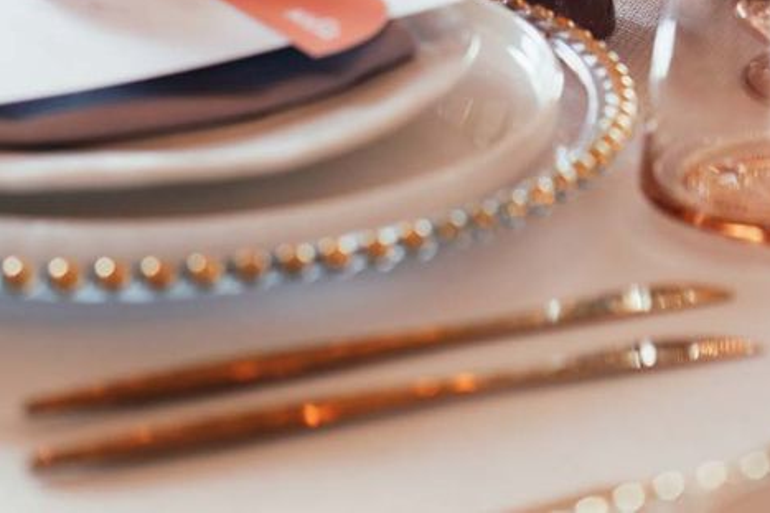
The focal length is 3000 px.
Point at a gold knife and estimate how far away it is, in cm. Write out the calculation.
Location: (381, 401)
Opposite edges: (30, 461), (752, 342)
Size in the image = sqrt((752 - 30)**2 + (461 - 342)**2) = 732 px
Real size ~ 19.2 cm
Distance = focal length * real size / size in the image = 3000 * 19.2 / 732 = 78.7 cm
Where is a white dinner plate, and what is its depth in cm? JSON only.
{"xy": [211, 145], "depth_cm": 84.3}
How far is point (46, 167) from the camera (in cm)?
81.6
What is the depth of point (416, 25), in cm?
91.7
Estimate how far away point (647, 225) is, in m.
0.885
